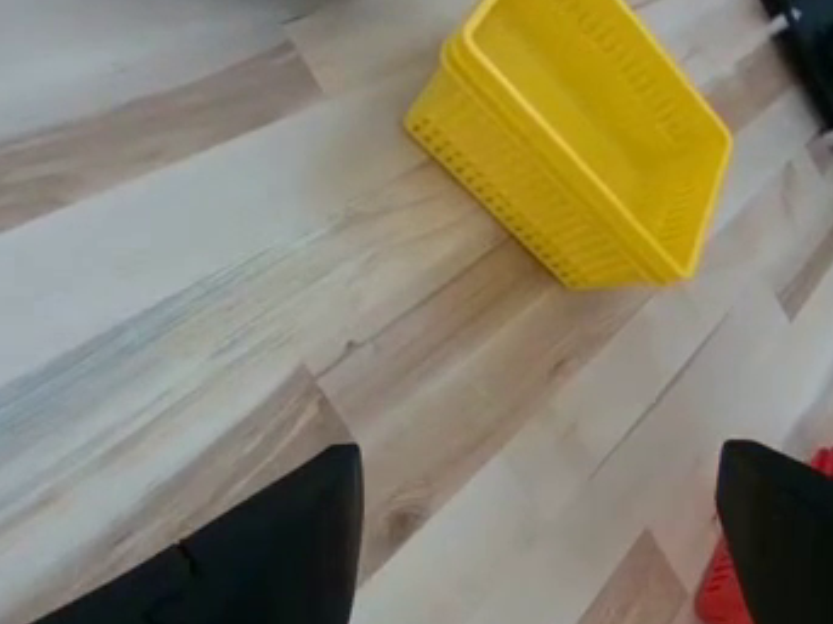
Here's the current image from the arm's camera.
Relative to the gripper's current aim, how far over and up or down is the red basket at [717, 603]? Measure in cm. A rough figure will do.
right 12 cm / down 22 cm
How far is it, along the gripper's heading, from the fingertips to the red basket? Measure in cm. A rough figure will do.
about 25 cm
